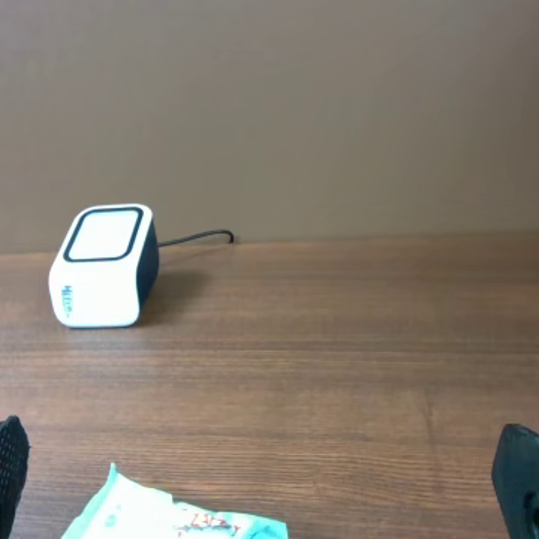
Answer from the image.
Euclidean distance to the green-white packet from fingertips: 199 millimeters
